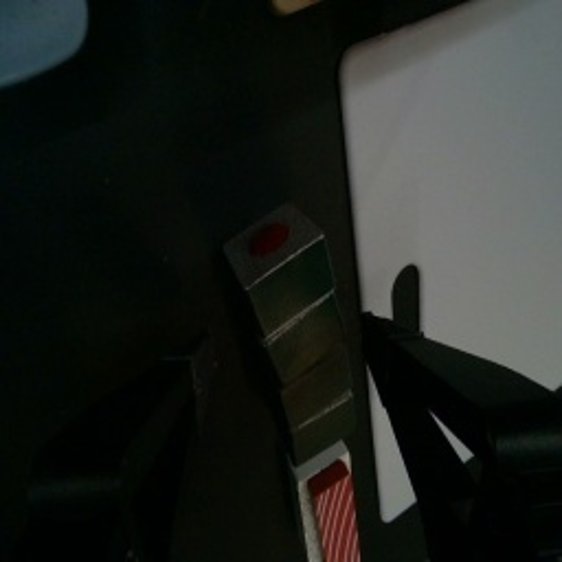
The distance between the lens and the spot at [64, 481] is seven centimetres.
